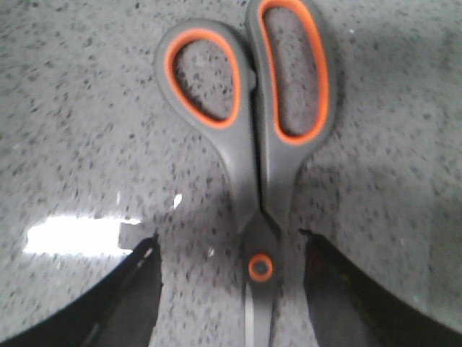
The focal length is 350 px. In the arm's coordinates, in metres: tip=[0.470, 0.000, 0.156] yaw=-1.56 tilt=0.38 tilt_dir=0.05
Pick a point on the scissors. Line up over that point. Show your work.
Scissors: at (263, 157)
Spot straight below the gripper: (236, 238)
Error right in the image: about 0.013 m
Error up in the image: about 0.036 m
Image right, in the arm's axes = (cos(yaw), sin(yaw)) = (cos(-1.56), sin(-1.56)) = (0.011, -1.000)
Image up, in the arm's axes = (-sin(yaw), cos(yaw)) = (1.000, 0.011)
Move = error right * image right + error up * image up = 0.013 * (0.011, -1.000) + 0.036 * (1.000, 0.011) = (0.036, -0.013) m
New position = tip + move = (0.470, 0.000) + (0.036, -0.013) = (0.506, -0.013) m
Length of the move = sqrt(0.036^2 + (-0.013)^2) = 0.038 m
Already lined up (within 0.02 m)? 0.038 >= 0.02, so no
